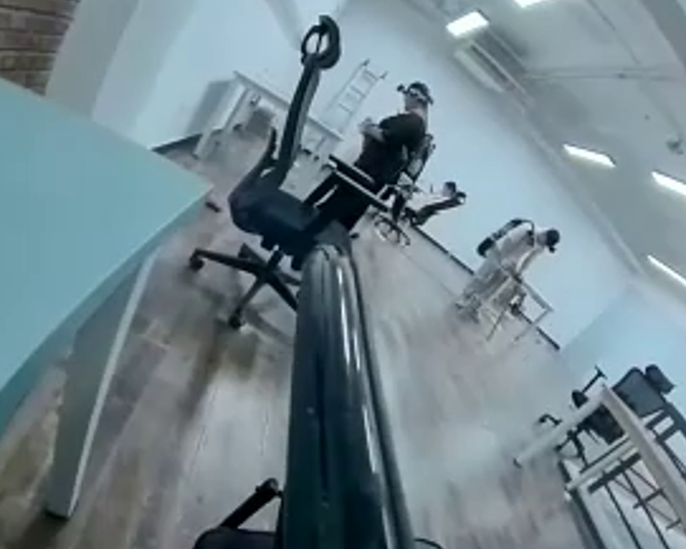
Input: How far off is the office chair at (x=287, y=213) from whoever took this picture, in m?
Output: 1.68 meters.
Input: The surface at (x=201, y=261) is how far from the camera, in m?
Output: 1.79 meters.
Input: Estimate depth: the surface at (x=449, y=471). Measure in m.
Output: 1.72 meters.
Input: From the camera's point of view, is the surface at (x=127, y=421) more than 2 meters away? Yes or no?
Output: No.
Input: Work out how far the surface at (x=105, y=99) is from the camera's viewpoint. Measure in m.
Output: 1.29 meters.
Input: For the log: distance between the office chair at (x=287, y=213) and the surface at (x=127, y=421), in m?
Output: 1.05 meters.
